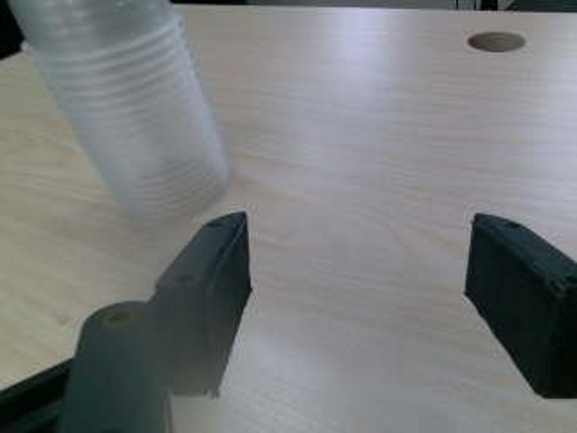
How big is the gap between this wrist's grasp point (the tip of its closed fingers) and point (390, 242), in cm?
8.3

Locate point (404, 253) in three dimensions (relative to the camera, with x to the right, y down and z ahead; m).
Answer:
(0.055, 0.018, 0.181)

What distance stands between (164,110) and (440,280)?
14.8 cm

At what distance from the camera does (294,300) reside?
174 millimetres

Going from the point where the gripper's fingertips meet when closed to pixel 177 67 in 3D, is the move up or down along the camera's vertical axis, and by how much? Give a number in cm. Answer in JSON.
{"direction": "up", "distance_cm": 7.8}

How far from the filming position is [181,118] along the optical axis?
19.6 centimetres

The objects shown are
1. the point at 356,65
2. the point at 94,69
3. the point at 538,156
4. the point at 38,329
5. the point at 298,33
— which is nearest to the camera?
the point at 94,69

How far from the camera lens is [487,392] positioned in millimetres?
131

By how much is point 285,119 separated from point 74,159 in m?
0.16

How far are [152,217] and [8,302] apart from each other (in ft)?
0.26

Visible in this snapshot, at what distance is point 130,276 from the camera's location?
0.662 ft

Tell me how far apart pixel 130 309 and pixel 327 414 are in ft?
0.31

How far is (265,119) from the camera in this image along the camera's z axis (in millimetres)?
296

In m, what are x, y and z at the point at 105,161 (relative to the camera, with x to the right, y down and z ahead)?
(-0.091, -0.028, 0.205)

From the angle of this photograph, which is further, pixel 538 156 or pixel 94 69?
pixel 538 156

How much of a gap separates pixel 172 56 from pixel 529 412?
20.2 centimetres

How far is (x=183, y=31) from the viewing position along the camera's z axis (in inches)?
7.65

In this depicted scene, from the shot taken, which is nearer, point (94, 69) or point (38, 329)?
point (94, 69)

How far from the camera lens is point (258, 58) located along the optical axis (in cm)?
38.7

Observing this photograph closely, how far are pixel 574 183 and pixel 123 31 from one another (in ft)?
0.75

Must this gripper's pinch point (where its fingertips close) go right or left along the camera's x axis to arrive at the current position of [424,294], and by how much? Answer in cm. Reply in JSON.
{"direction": "right", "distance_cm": 4.0}

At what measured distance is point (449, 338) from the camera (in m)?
0.15

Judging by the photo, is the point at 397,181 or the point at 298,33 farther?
the point at 298,33

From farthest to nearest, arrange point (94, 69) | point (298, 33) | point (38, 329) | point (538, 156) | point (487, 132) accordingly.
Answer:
point (298, 33), point (487, 132), point (538, 156), point (38, 329), point (94, 69)

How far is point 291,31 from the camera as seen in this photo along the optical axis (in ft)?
1.42

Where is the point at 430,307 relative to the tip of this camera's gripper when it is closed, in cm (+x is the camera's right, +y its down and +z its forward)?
(4.0, 3.0, 4.8)

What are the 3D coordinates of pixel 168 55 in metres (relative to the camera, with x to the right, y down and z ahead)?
(-0.054, -0.073, 0.183)
